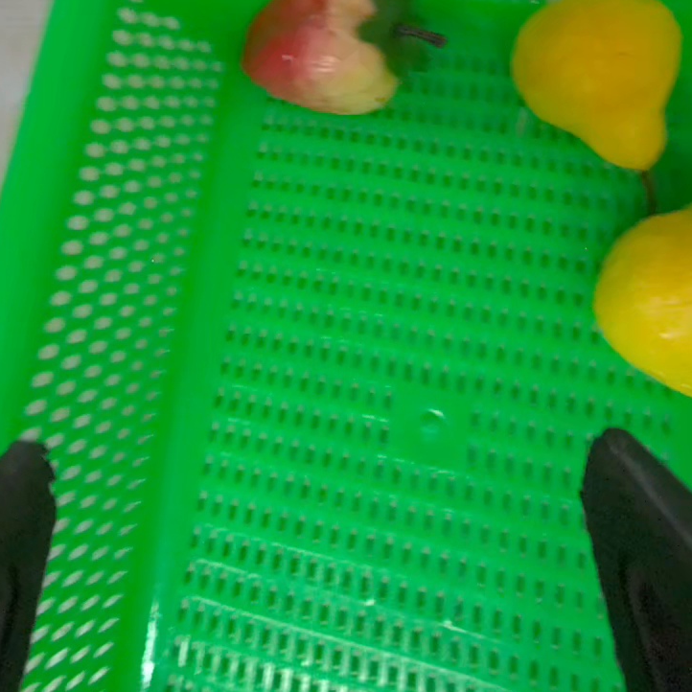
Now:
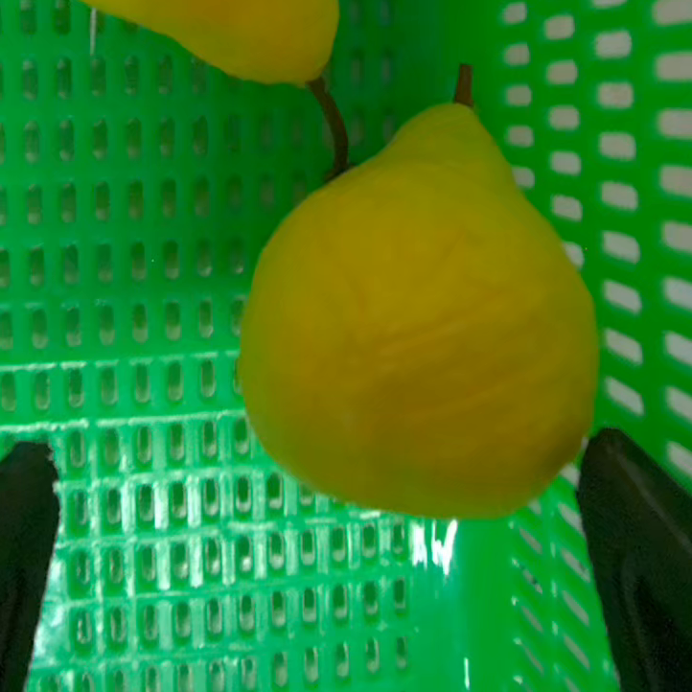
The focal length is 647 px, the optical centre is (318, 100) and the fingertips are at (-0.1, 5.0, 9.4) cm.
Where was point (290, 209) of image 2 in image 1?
[622, 231]
